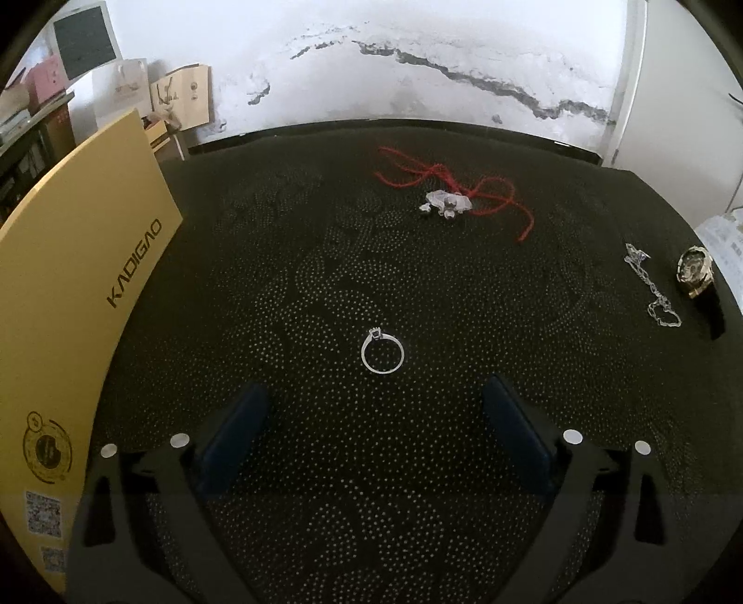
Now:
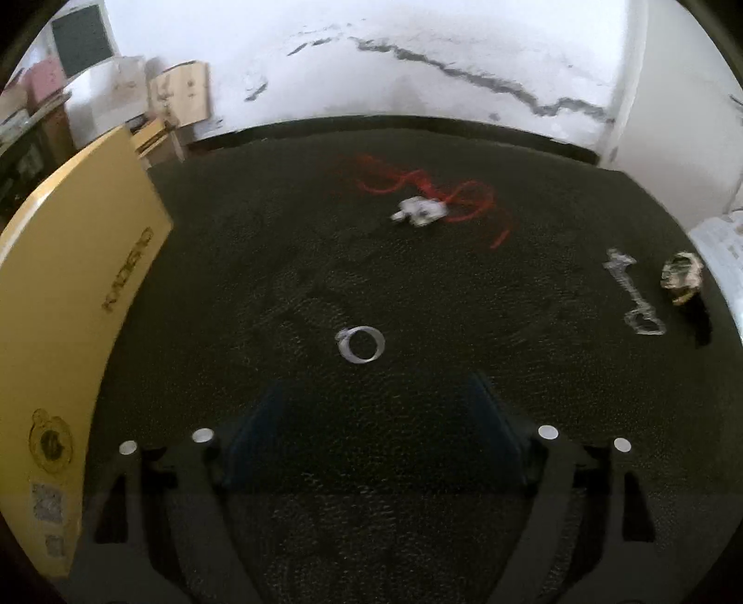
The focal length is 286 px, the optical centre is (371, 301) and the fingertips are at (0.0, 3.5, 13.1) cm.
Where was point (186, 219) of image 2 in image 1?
[196, 213]
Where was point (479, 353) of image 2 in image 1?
[512, 346]
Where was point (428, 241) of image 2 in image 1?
[454, 234]
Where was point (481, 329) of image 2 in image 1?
[513, 320]
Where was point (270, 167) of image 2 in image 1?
[285, 162]
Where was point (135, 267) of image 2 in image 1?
[143, 260]
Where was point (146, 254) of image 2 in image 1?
[154, 247]
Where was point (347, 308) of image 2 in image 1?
[379, 301]
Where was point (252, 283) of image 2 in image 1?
[272, 275]
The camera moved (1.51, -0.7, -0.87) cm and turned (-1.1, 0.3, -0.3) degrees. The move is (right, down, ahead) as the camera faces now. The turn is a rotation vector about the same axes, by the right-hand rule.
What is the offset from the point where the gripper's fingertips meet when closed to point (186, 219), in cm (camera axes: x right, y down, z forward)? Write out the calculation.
In image 1: (196, 213)
Lens distortion: noticeable, but triangulation still works here
With the camera's turn undone = (196, 213) rotated by (1.1, -0.3, 0.3) degrees = (193, 206)
Disparity in y = 206 - 219 = -13 px
Pixels from centre = 206 - 301 = -95 px
Depth = (focal length × move down - pixels from centre × move ahead) / disparity = (286 × (-0.7) - (-95) × (-0.87)) / (-13) = (-200.2 - 82.65) / (-13) = -282.85 / (-13) = 21.8 cm
Right of the camera ≈ -17.4 cm
Down from the camera ≈ -7.7 cm
Offset = (right, down, depth) - fingertips = (-17.4, -7.7, 21.8) - (0.0, 3.5, 13.1) = (-17.4, -11.2, 8.7) cm
Would closing now pinch that exact spot? no
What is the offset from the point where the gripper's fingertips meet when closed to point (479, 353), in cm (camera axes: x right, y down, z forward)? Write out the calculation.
In image 1: (512, 346)
Lens distortion: too large to triangulate
Depth by eye ≈ 13.8 cm
Right of the camera ≈ 5.6 cm
Down from the camera ≈ 2.7 cm
Offset = (right, down, depth) - fingertips = (5.6, 2.7, 13.8) - (0.0, 3.5, 13.1) = (5.6, -0.8, 0.7) cm
Would closing now pinch that exact spot? no
